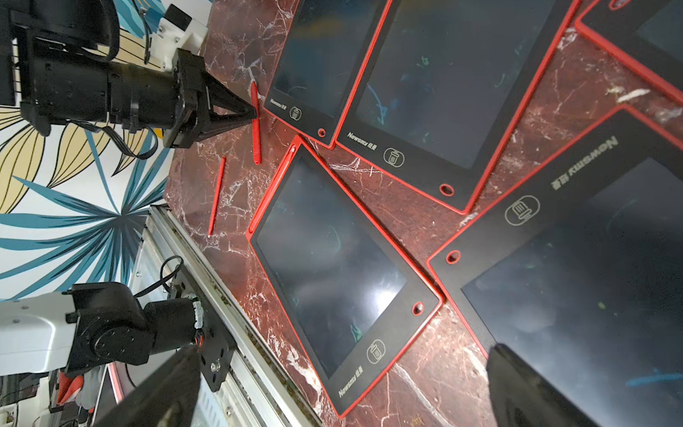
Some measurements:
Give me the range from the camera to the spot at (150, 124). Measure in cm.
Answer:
About 29.8 centimetres.
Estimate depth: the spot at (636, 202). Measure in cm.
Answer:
15.0 centimetres, roughly.
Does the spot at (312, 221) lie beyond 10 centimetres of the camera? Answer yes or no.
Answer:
Yes
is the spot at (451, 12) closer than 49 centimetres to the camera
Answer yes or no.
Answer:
Yes
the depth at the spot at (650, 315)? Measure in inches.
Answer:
Its depth is about 5.8 inches.
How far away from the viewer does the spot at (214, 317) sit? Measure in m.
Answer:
About 0.406 metres from the camera.
